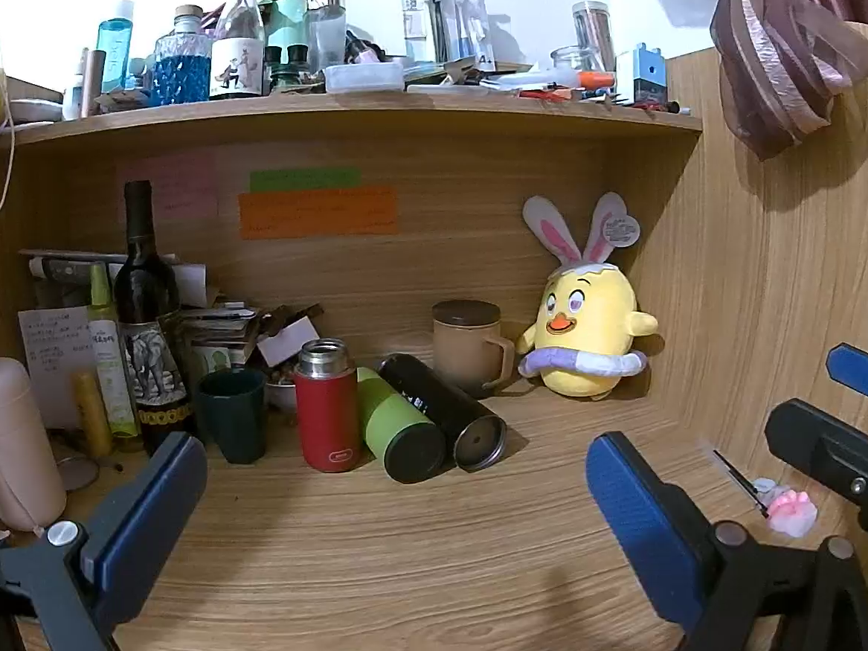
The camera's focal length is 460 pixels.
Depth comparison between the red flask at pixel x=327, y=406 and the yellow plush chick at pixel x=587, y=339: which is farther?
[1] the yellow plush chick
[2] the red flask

1

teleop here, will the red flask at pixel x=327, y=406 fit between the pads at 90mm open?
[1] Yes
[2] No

1

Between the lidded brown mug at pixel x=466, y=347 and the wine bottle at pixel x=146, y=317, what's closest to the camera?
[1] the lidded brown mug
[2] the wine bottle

2

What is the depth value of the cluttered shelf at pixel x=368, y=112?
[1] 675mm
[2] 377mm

2

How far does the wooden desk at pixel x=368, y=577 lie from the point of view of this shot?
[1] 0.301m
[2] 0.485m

1

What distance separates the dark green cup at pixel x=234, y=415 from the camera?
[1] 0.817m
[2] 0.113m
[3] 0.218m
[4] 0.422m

4

